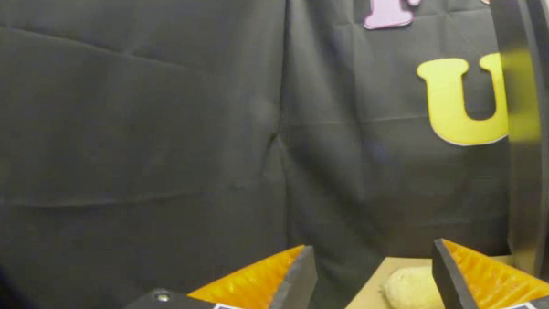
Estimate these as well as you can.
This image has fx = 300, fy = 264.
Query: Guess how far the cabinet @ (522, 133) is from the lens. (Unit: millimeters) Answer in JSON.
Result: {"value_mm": 443}
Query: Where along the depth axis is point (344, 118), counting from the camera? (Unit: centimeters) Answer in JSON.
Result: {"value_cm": 97.0}
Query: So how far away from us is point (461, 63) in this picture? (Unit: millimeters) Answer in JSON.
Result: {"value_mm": 746}
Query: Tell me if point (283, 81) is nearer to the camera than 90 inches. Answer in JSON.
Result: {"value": true}
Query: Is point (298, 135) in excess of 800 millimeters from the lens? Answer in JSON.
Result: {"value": true}
